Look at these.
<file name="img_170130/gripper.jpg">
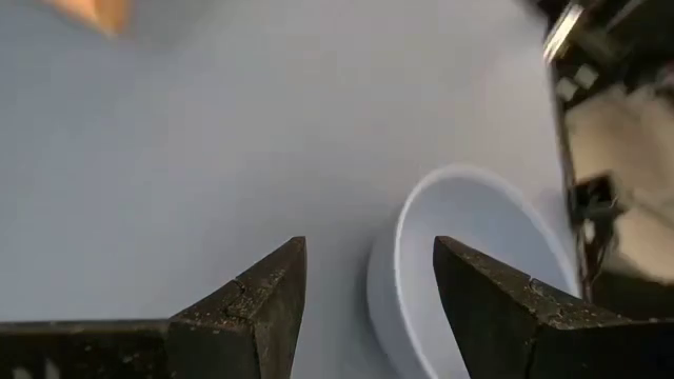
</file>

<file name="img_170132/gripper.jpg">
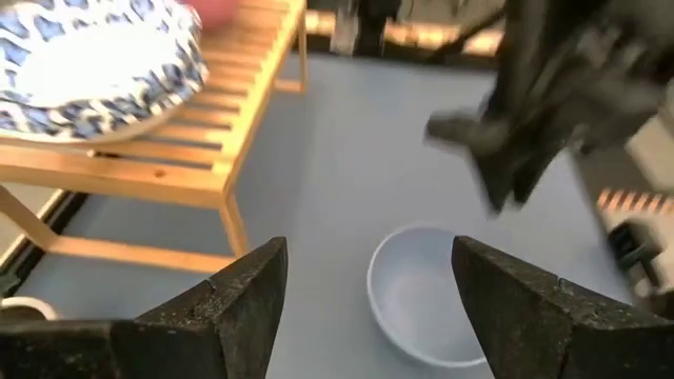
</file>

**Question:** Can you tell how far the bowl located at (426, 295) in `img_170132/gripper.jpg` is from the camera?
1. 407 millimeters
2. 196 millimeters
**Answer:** 1

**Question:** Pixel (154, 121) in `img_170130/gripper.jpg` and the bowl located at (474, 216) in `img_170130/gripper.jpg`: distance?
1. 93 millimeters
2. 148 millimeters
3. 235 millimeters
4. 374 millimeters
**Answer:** 3

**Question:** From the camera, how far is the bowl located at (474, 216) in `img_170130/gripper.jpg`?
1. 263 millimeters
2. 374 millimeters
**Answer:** 1

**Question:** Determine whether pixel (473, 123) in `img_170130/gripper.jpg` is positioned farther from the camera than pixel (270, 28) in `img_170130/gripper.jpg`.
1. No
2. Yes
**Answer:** 2

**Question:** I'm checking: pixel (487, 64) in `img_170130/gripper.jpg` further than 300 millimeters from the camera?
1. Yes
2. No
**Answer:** 1

